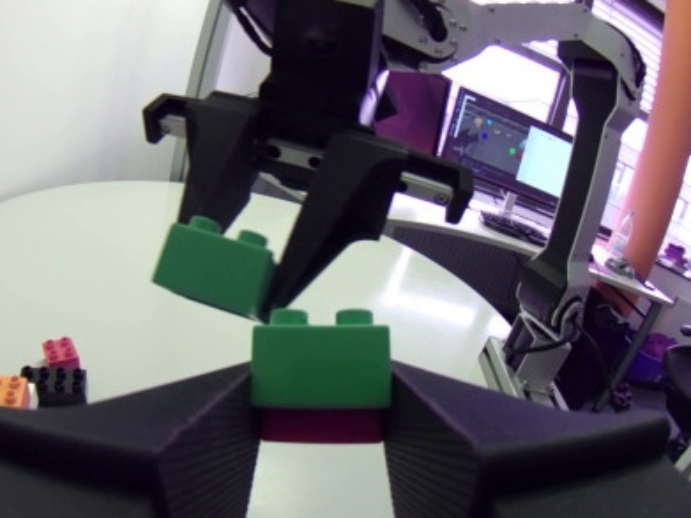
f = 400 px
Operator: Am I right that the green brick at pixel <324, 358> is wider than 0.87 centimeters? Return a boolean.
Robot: True
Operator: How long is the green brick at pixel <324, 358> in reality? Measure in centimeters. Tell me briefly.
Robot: Around 3.2 centimeters long.
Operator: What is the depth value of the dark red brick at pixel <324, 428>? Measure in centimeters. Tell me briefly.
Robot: Maybe 9.4 centimeters.
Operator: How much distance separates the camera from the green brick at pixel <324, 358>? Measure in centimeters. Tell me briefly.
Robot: Looks like 9.1 centimeters.
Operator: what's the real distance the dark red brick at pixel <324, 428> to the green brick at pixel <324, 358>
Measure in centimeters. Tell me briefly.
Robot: Straight line: 1.9 centimeters.
